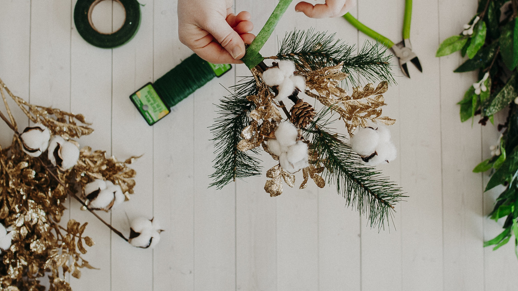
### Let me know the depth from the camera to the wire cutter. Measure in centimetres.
52.4 centimetres.

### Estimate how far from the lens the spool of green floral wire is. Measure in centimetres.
51.2 centimetres.

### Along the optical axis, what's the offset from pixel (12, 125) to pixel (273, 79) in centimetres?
-21.4 centimetres.

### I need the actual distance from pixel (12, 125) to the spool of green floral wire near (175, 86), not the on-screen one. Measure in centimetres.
19.8 centimetres.

